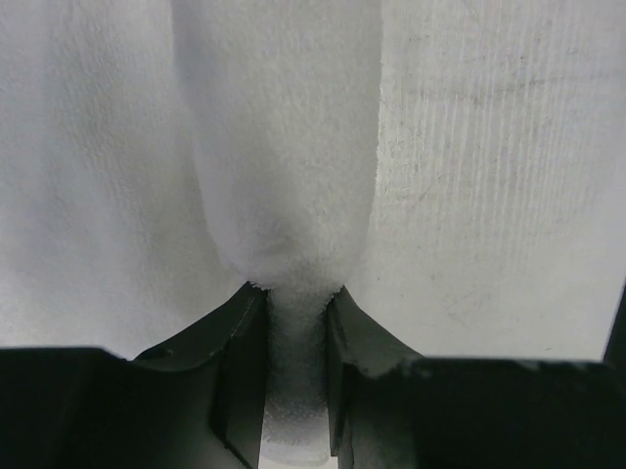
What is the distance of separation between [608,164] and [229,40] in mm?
188

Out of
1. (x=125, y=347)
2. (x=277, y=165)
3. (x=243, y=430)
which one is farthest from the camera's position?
(x=125, y=347)

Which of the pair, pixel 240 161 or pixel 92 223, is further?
pixel 92 223

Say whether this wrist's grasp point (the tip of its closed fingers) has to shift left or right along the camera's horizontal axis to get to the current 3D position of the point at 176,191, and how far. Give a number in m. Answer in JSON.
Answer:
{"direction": "left", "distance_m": 0.047}

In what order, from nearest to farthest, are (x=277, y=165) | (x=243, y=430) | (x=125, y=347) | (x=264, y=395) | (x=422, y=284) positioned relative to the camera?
(x=243, y=430) → (x=277, y=165) → (x=264, y=395) → (x=125, y=347) → (x=422, y=284)

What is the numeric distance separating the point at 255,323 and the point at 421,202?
0.332ft

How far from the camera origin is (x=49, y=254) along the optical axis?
0.484 ft

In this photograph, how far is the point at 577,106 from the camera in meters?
0.172

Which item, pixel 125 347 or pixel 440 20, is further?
pixel 125 347

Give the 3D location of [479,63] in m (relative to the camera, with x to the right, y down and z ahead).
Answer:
(0.069, -0.072, 0.156)

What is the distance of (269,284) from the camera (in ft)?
0.401

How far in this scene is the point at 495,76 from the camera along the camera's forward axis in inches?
6.27

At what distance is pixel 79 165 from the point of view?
0.455 ft

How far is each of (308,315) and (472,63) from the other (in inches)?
4.78

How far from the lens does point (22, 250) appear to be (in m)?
0.145

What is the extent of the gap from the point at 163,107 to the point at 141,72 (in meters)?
0.013

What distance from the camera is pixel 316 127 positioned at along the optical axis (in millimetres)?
112

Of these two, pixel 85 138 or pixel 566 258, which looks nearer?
pixel 85 138

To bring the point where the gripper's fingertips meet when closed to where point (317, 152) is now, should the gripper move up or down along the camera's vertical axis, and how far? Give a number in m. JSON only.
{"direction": "up", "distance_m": 0.042}

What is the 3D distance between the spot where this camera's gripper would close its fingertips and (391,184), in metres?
0.060

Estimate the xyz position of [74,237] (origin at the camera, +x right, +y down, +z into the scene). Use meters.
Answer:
(-0.091, 0.000, 0.147)

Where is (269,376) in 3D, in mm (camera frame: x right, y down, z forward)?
(-14, 47, 130)

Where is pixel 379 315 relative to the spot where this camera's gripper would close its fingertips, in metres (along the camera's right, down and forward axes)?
(0.039, 0.020, 0.040)

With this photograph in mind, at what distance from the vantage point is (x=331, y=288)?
0.397 ft

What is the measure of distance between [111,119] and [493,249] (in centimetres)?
17.7

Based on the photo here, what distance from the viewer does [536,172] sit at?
0.180 metres

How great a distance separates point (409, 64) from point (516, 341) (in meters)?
0.163
